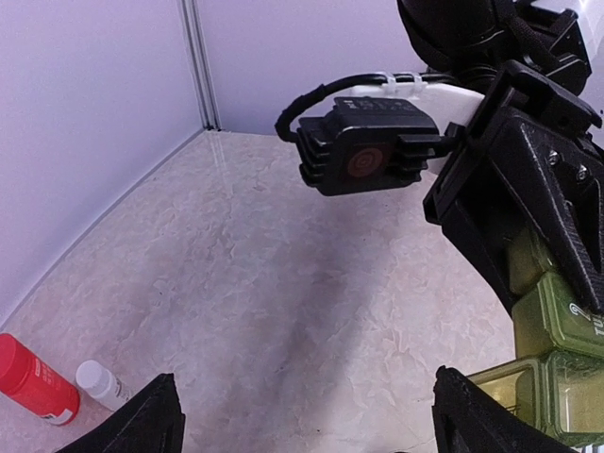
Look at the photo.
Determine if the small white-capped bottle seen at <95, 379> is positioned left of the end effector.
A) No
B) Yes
B
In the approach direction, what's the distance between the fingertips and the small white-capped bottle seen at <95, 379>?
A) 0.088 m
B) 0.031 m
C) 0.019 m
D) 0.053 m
A
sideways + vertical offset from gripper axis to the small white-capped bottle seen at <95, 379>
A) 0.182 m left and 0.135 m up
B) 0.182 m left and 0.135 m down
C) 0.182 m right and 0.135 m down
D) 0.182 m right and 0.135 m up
B
